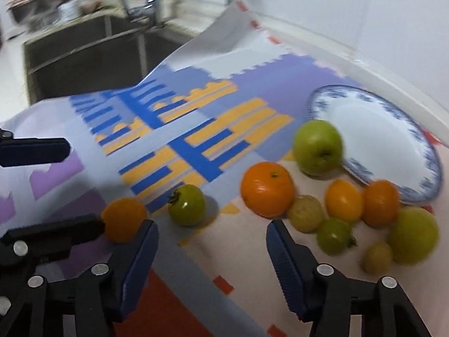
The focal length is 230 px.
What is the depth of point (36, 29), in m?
0.658
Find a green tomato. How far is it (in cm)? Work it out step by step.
Position in the image: (186, 201)
Opposite edges: (186, 184), (186, 226)
Apparent span = 226 - 184 = 42 px
Actual span ≈ 3.0 cm
Distance = focal length · actual span / apparent span = 230 · 3.0 / 42 = 16.4 cm
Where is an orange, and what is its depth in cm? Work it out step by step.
Position in the image: (266, 186)
Opposite edges: (246, 171), (289, 206)
Apparent span = √((289 - 246)² + (206 - 171)²) = 55 px
Actual span ≈ 4.1 cm
Distance = focal length · actual span / apparent span = 230 · 4.1 / 55 = 17.1 cm
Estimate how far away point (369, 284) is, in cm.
6.5
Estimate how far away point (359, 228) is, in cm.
16.8
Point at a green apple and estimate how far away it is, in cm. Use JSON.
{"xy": [317, 141], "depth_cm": 18.1}
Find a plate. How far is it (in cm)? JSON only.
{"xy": [386, 145], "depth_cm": 24.1}
